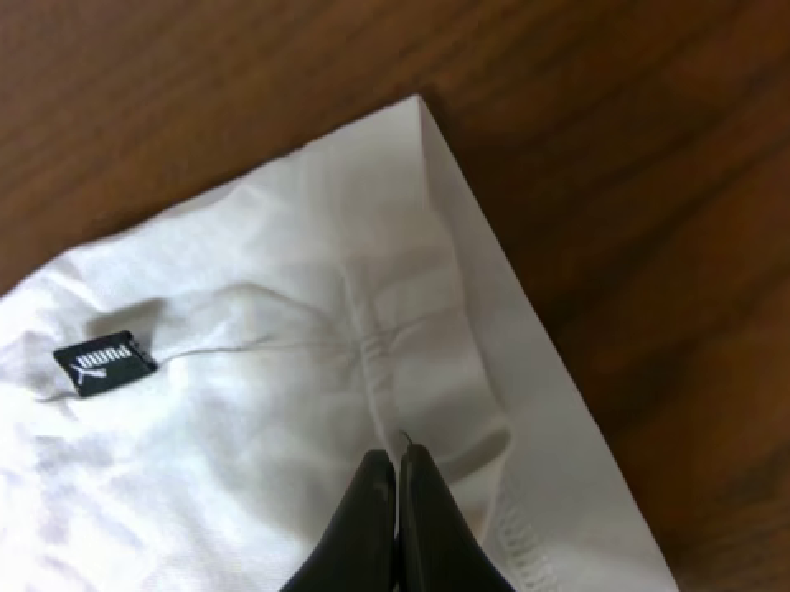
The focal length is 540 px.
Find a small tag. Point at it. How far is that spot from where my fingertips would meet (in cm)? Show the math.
Where the fingertips would meet: pixel (393, 491), depth: about 9.5 cm
Small tag: pixel (104, 363), depth: about 11.1 cm
Forward = object depth - fingertip depth = 11.1 - 9.5 = 1.6 cm
Right of the fingertips: about -6.0 cm
Down from the fingertips: about -2.0 cm
Straight-line distance = sqrt(forward^2 + right^2 + down^2) = sqrt(1.6^2 + (-6.0)^2 + (-2.0)^2) = 6.5 cm
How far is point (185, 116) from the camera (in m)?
0.125
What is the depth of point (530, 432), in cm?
10.2
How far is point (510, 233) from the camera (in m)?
0.106
